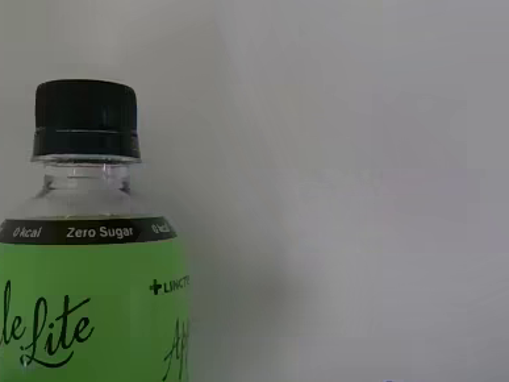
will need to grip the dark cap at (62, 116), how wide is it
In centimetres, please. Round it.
3 centimetres

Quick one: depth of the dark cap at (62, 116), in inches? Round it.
6 inches

